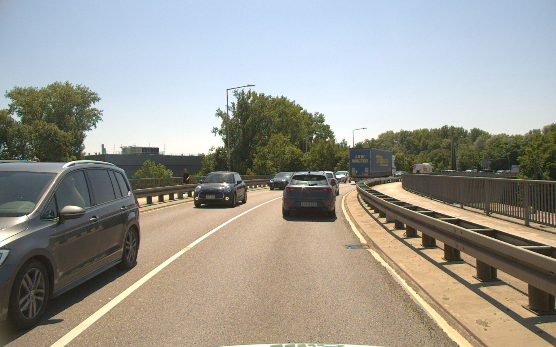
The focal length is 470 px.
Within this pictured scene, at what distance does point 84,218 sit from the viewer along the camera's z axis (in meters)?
5.66

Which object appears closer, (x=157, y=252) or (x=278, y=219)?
(x=157, y=252)

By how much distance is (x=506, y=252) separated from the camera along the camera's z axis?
4975 millimetres

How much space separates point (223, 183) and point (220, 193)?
71 cm

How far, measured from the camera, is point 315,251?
29.2 ft

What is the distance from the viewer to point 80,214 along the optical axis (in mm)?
5605

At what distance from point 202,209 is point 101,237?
12.0m

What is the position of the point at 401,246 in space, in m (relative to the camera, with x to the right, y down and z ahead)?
(2.23, 1.35, 8.77)

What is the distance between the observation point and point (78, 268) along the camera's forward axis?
17.8ft

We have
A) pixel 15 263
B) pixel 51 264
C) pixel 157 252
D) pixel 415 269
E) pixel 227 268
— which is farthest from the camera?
pixel 157 252

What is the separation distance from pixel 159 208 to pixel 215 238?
8735 mm

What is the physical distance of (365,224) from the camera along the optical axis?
12.5 meters

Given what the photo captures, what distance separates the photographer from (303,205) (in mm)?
14108

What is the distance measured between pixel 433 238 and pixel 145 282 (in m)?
5.12

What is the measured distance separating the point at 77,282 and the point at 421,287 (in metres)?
4.20

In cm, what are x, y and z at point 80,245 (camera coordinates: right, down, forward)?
(-234, 82, 541)

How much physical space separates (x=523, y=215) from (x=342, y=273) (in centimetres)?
591

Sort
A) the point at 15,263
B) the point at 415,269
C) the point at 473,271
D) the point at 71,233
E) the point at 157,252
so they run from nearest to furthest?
the point at 15,263 < the point at 71,233 < the point at 473,271 < the point at 415,269 < the point at 157,252

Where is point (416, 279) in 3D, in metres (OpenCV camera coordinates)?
(1.82, 1.41, 6.35)

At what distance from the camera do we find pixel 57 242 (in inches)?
197

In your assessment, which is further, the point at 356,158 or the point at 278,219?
the point at 356,158

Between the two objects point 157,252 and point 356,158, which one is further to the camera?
point 356,158

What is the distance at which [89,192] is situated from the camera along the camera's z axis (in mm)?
6600
